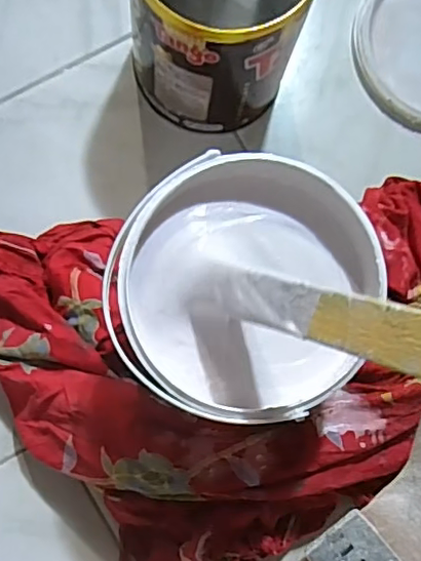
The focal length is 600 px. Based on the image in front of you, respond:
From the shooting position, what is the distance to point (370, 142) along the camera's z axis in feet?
2.115

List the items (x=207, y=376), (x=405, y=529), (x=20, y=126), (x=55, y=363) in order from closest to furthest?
1. (x=405, y=529)
2. (x=207, y=376)
3. (x=55, y=363)
4. (x=20, y=126)

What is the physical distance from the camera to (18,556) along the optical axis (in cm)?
52.2

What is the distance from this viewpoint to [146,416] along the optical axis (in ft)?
1.493

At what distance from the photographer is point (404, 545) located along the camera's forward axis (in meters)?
0.199

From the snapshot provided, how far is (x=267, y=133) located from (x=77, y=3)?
8.96 inches

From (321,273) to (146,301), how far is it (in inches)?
5.03

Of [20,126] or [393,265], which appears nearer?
[393,265]

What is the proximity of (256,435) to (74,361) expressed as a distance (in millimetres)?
163

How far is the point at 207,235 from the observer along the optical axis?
0.432m

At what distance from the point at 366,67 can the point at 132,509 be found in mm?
499

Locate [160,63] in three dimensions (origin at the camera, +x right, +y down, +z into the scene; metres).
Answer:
(-0.042, -0.180, 0.545)

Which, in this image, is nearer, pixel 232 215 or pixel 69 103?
pixel 232 215

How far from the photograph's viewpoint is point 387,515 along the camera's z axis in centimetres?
20.7

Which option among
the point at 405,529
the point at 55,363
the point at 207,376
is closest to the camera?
the point at 405,529

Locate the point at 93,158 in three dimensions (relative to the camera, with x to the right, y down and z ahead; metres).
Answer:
(-0.114, -0.115, 0.612)

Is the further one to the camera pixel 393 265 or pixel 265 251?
pixel 393 265

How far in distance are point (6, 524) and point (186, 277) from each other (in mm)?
304

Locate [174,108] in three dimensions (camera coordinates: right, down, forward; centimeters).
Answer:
(-3.4, -15.7, 59.5)

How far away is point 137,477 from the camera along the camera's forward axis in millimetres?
468

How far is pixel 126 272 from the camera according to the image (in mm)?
403

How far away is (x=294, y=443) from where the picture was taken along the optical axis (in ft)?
1.554

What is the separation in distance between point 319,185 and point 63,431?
0.282 meters
